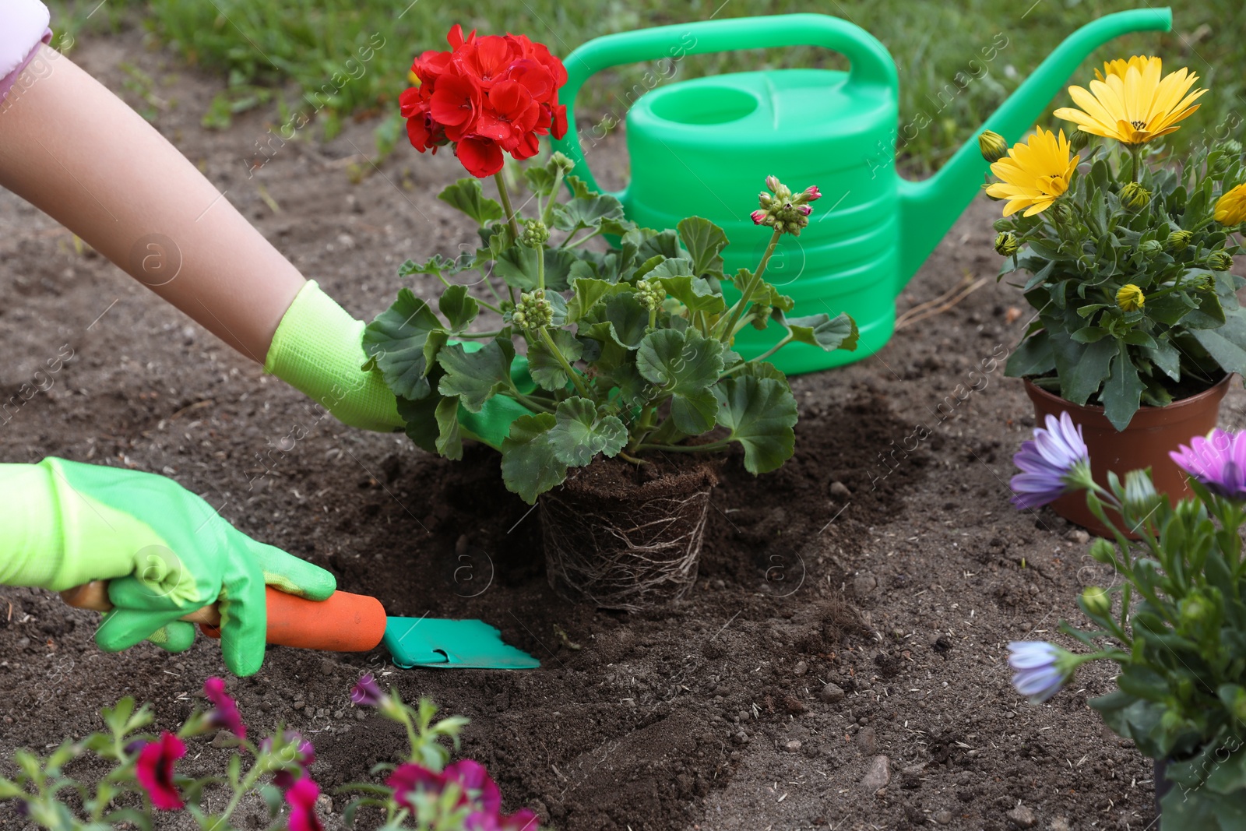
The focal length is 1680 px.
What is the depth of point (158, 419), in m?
1.227
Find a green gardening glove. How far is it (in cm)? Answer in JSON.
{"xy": [357, 390], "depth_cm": 102.3}
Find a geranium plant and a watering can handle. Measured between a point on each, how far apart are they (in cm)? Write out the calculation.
Geranium plant: at (577, 301), depth ≈ 94.8 cm
Watering can handle: at (719, 41), depth ≈ 110.2 cm
Difference across the image ≈ 20.2 cm
Depth difference = 110.2 - 94.8 = 15.4 cm
Distance = √(difference across the image² + depth difference²) = √(20.2² + 15.4²) = 25.4 cm
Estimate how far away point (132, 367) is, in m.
1.281
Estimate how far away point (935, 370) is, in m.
1.241
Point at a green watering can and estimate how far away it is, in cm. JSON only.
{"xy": [809, 149], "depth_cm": 112.2}
